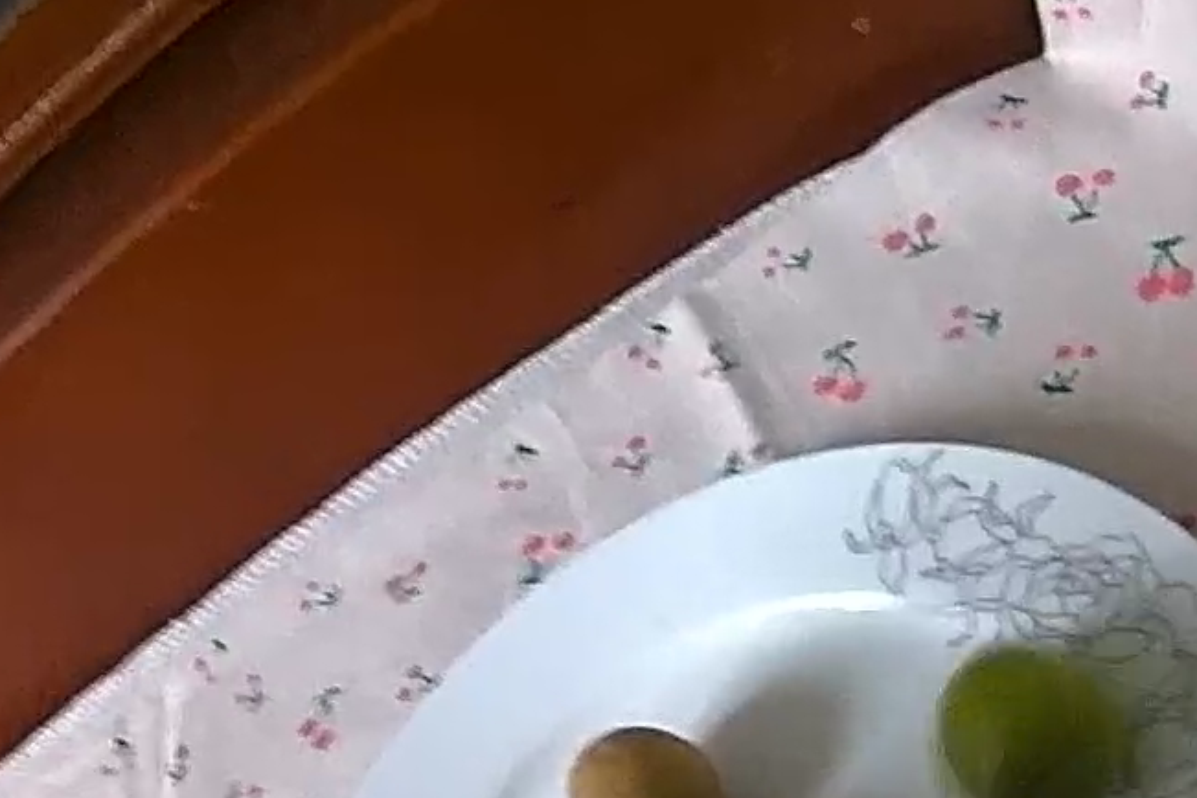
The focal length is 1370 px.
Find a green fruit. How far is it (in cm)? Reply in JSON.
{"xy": [1030, 727], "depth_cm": 20.8}
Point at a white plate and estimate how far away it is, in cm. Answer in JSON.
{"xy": [786, 618], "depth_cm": 26.7}
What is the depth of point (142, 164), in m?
0.296
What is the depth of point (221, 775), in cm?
34.1
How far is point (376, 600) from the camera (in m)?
0.348
